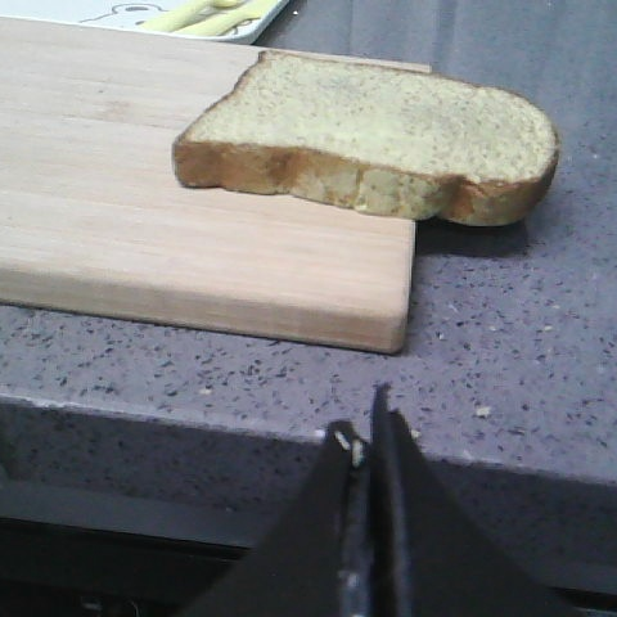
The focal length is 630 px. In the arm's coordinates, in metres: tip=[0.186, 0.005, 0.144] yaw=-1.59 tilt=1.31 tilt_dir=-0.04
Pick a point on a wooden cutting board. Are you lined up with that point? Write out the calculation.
Wooden cutting board: pixel (143, 207)
Going straight down, the gripper lands at: (363, 584)
Offset right in the picture ≈ -0.080 m
Offset up in the picture ≈ 0.129 m
Picture right, in the arm's axes = (cos(yaw), sin(yaw)) = (cos(-1.59), sin(-1.59)) = (-0.019, -1.000)
Picture up, in the arm's axes = (-sin(yaw), cos(yaw)) = (1.000, -0.019)
Move = offset right · picture right + offset up · picture up = -0.080 · (-0.019, -1.000) + 0.129 · (1.000, -0.019) = (0.131, 0.078) m
New position = tip + move = (0.186, 0.005) + (0.131, 0.078) = (0.317, 0.083) m
Distance to move = √(0.131² + 0.078²) = 0.152 m
Lined up (within 0.02 m)? 0.152 ≥ 0.02, so no
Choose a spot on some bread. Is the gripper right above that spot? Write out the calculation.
Bread: pixel (379, 147)
Going straight down, the gripper lands at: (363, 584)
Offset right in the picture ≈ 0.006 m
Offset up in the picture ≈ 0.156 m
Picture right, in the arm's axes = (cos(yaw), sin(yaw)) = (cos(-1.59), sin(-1.59)) = (-0.019, -1.000)
Picture up, in the arm's axes = (-sin(yaw), cos(yaw)) = (1.000, -0.019)
Move = offset right · picture right + offset up · picture up = 0.006 · (-0.019, -1.000) + 0.156 · (1.000, -0.019) = (0.156, -0.009) m
New position = tip + move = (0.186, 0.005) + (0.156, -0.009) = (0.342, -0.004) m
Distance to move = √(0.156² + (-0.009)²) = 0.156 m
Lined up (within 0.02 m)? 0.156 ≥ 0.02, so no
